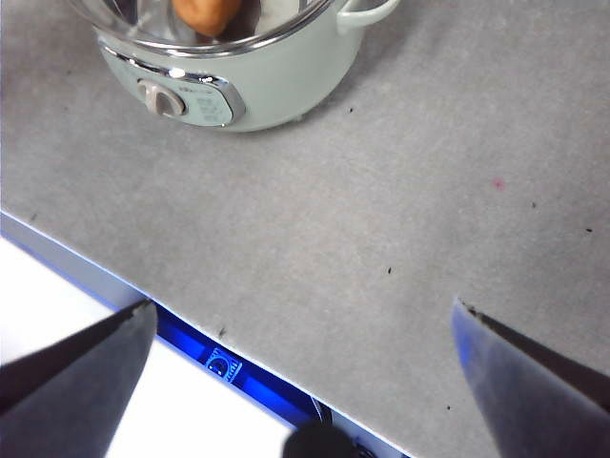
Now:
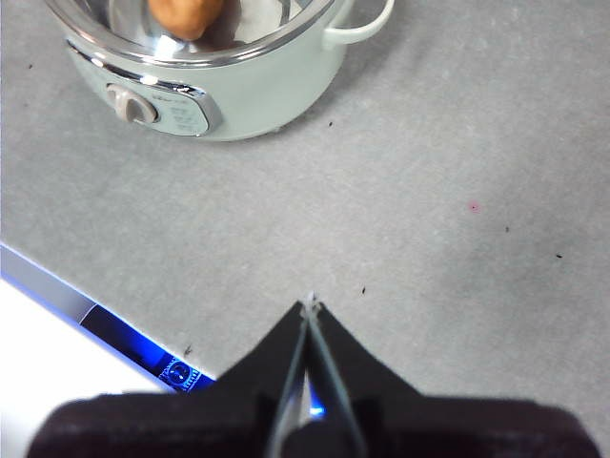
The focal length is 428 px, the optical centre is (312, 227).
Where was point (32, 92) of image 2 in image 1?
[71, 96]
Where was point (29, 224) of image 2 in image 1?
[72, 218]
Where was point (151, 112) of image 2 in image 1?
[178, 104]
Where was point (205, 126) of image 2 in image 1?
[229, 115]
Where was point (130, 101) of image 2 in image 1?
[159, 95]
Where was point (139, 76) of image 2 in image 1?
[167, 70]
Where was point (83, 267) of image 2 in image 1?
[123, 256]
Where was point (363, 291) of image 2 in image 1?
[389, 271]
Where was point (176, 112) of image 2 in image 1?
[202, 102]
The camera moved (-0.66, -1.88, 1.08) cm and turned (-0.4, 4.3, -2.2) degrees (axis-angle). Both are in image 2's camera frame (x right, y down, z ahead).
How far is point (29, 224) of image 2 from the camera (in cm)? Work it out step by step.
In image 1: (72, 218)
Lens distortion: small
Without the rotation = (72, 218) rotated by (0.4, -4.3, 2.2) degrees = (28, 204)
Disparity in y = 204 - 224 = -20 px
Pixels from centre = 204 - 227 = -23 px
Depth = (focal length · move down - pixels from centre · move ahead) / disparity = (428 · (-1.88) - (-23) · 1.08) / (-20) = (-804.64 - (-24.84)) / (-20) = -779.8 / (-20) = 39.0 cm
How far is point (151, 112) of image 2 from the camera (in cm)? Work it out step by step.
In image 1: (178, 104)
Lens distortion: small
Without the rotation = (178, 104) rotated by (0.4, -4.3, 2.2) degrees = (147, 92)
Disparity in y = 92 - 112 = -20 px
Pixels from centre = 92 - 227 = -135 px
Depth = (focal length · move down - pixels from centre · move ahead) / disparity = (428 · (-1.88) - (-135) · 1.08) / (-20) = (-804.64 - (-145.8)) / (-20) = -658.84 / (-20) = 32.9 cm
